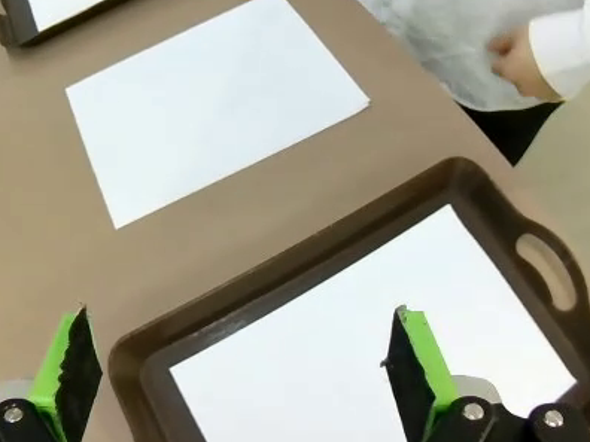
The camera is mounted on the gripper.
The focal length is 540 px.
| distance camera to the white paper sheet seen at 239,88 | 0.60 metres |
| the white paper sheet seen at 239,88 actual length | 0.29 metres |
